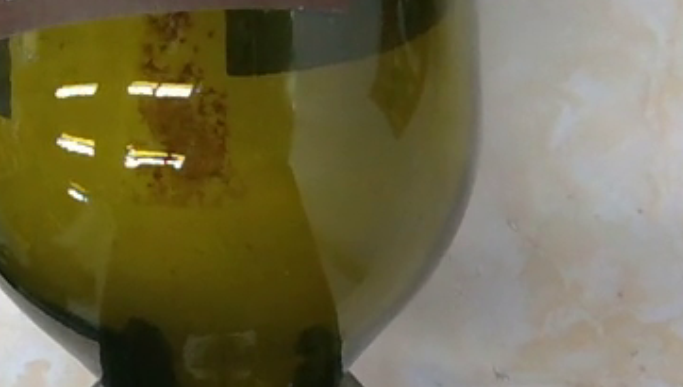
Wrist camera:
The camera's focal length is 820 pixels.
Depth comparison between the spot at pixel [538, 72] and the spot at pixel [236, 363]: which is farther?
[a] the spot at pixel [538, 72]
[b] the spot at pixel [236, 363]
a
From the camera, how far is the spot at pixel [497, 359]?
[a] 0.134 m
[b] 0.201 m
b
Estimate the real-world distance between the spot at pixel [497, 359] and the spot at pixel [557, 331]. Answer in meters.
0.016 m.
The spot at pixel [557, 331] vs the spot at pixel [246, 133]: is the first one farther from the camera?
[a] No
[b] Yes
b
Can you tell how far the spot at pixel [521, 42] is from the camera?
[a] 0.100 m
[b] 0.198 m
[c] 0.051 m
b
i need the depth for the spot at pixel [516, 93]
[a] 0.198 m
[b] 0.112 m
a
